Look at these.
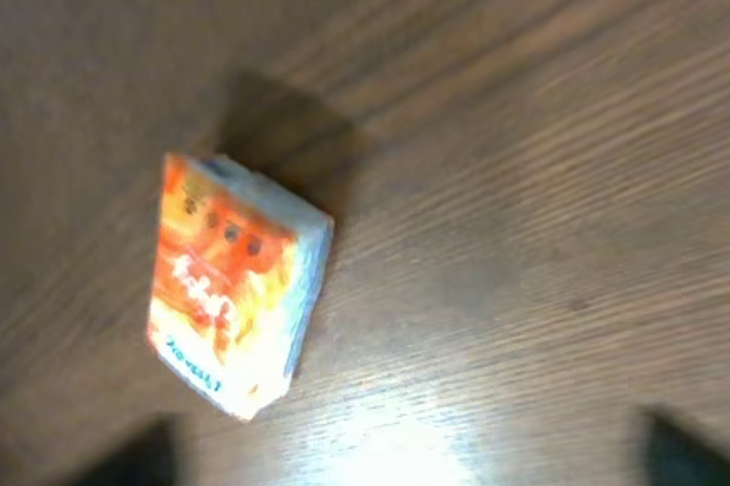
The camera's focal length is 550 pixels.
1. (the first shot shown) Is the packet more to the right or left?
left
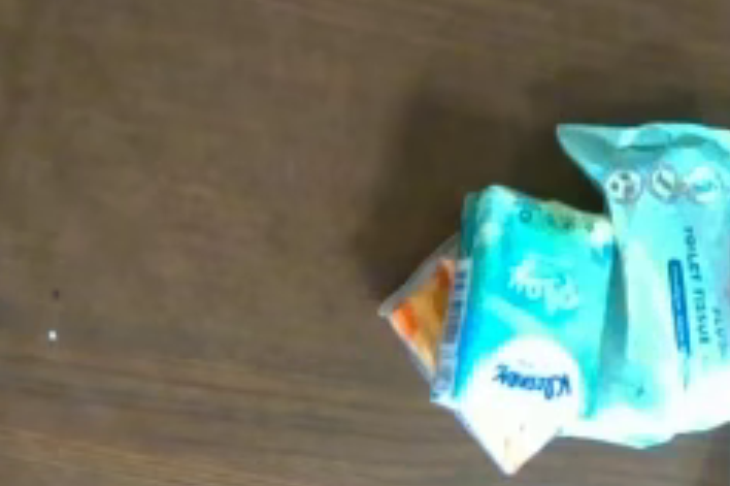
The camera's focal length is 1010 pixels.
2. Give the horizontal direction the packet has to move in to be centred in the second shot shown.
left
